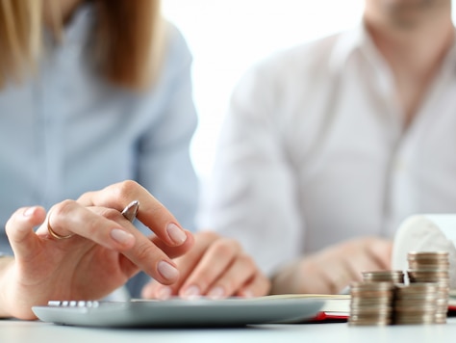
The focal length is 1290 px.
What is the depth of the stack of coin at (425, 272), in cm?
72.9
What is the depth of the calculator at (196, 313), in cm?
66.8
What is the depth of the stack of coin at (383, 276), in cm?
72.4
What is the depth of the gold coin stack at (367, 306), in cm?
70.1
